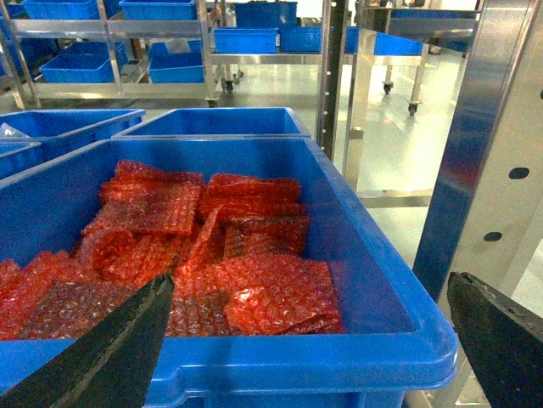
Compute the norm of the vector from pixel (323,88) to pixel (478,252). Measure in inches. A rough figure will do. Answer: Pixel (478,252) lies at a distance from pixel (323,88) of about 26 in.
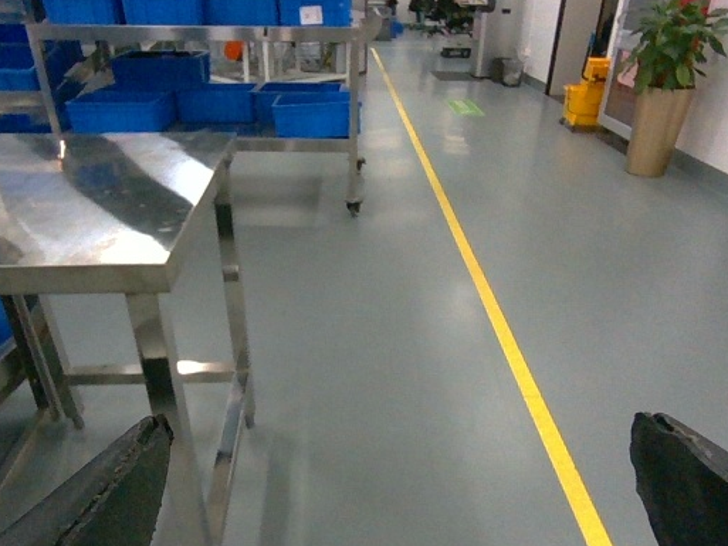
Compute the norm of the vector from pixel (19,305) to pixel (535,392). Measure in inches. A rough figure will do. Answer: Pixel (535,392) lies at a distance from pixel (19,305) of about 55 in.
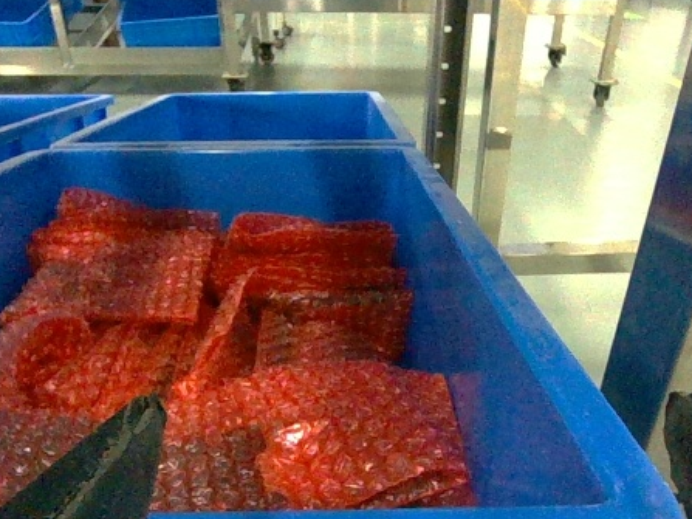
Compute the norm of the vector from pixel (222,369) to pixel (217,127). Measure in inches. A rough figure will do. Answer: Pixel (217,127) lies at a distance from pixel (222,369) of about 29 in.
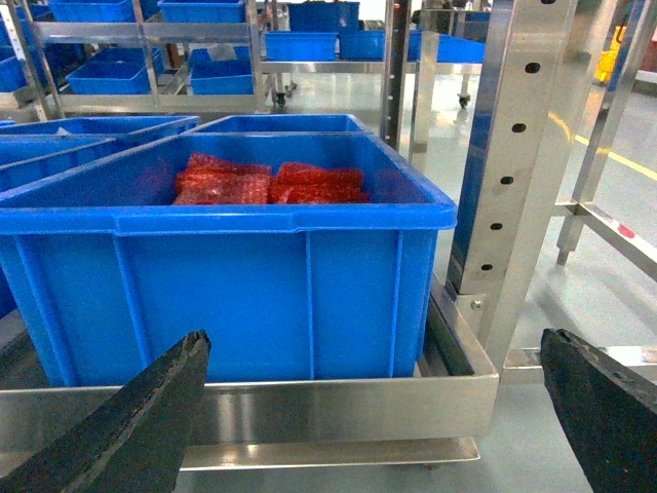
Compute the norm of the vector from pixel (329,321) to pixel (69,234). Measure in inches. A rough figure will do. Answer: Pixel (69,234) lies at a distance from pixel (329,321) of about 8 in.
